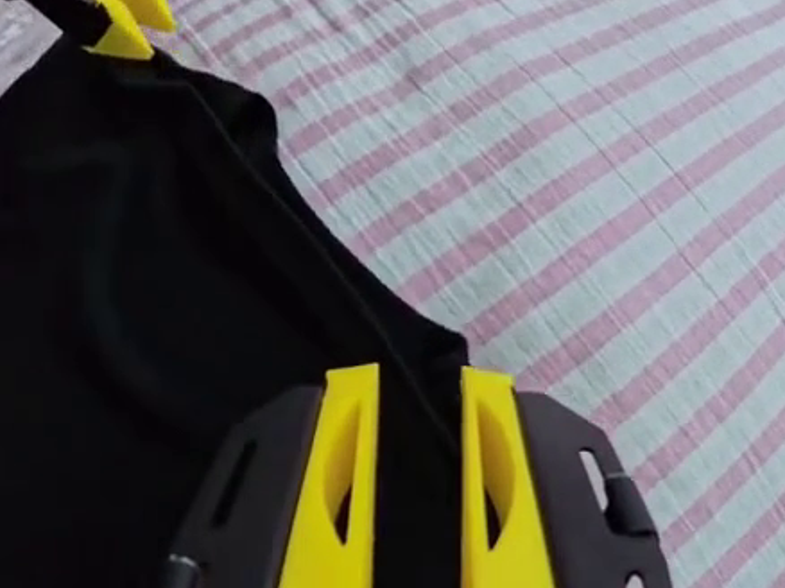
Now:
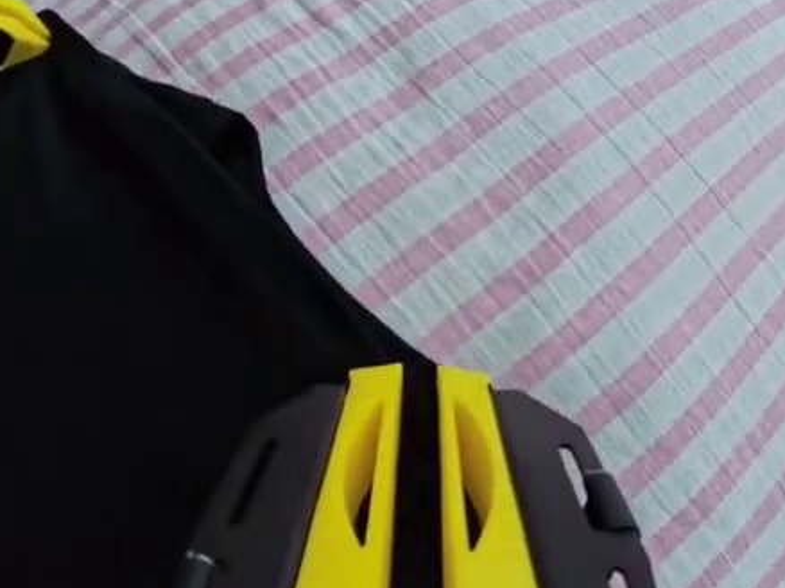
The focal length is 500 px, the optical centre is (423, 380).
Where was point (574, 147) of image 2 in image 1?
[545, 132]
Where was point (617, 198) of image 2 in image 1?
[584, 176]
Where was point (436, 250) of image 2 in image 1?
[417, 212]
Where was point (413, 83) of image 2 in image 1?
[408, 78]
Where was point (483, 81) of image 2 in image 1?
[468, 78]
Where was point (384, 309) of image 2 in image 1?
[370, 258]
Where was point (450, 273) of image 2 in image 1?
[428, 231]
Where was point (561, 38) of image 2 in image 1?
[544, 44]
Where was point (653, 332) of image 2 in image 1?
[612, 293]
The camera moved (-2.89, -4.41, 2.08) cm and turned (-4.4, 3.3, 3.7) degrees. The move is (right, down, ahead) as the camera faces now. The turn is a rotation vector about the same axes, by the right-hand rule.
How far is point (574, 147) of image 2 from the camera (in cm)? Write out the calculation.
Same point in image 1: (545, 132)
Lens distortion: too large to triangulate
Depth by eye ≈ 21.8 cm
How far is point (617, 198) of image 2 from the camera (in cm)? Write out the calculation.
Same point in image 1: (584, 176)
Lens distortion: too large to triangulate
Depth by eye ≈ 21.8 cm
